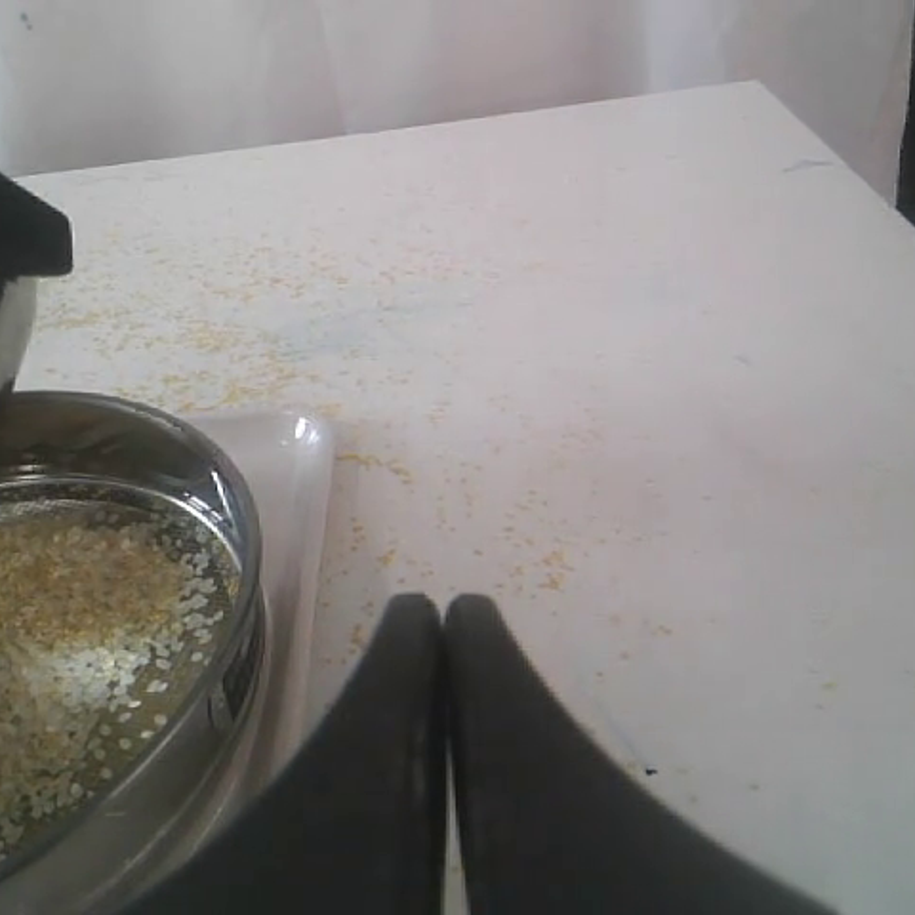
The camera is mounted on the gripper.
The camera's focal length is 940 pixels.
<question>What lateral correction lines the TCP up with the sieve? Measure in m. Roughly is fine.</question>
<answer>0.14 meters to the left</answer>
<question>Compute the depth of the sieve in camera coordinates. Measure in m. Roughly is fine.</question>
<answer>0.37 meters</answer>
